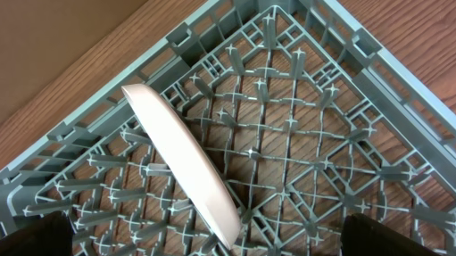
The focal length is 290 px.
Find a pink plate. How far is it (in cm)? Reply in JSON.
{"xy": [182, 163], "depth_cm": 20.2}
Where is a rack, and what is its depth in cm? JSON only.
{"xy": [315, 141], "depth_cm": 36.1}
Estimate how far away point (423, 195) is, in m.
0.328
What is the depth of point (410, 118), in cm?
29.7
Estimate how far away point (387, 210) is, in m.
0.327
